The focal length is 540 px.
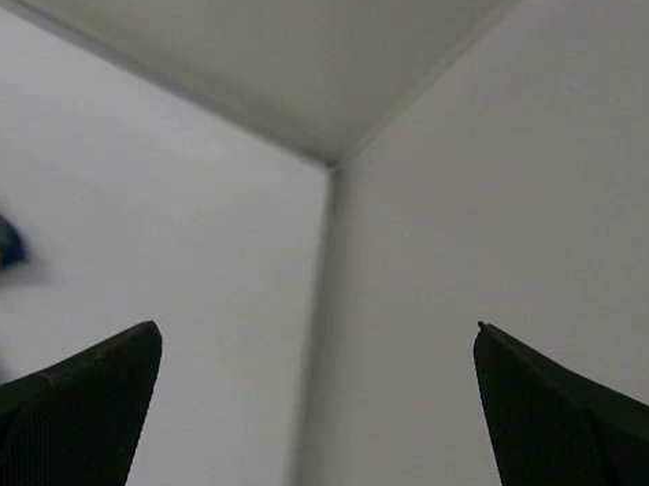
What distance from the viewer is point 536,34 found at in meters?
0.46

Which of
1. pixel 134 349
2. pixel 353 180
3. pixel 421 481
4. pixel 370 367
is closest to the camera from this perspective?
pixel 134 349

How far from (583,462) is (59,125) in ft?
1.83

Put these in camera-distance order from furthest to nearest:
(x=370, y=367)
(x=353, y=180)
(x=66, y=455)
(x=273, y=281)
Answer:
(x=353, y=180), (x=273, y=281), (x=370, y=367), (x=66, y=455)

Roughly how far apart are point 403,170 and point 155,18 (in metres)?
0.31

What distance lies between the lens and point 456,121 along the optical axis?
533 millimetres

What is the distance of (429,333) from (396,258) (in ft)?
0.37

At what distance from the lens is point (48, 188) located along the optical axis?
498mm

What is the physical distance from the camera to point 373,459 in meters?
0.46

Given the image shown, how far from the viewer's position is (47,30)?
0.56 meters

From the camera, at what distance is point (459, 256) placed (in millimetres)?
453

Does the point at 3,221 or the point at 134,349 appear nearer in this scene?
the point at 134,349

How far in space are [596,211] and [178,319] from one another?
366mm

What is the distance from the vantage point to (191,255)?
542 millimetres

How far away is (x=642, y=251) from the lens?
0.30m

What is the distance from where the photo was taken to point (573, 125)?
0.39 metres

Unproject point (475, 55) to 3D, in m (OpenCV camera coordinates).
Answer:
(0.152, -0.188, 0.543)

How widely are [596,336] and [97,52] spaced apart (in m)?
0.55

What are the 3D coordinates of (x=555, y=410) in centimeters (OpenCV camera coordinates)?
(4.1, 2.9, 9.2)

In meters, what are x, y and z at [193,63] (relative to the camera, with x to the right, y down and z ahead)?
(-0.149, -0.205, 0.625)

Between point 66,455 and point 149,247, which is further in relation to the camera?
point 149,247

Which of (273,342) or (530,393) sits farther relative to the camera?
(273,342)

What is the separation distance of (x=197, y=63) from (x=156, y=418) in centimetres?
39.3
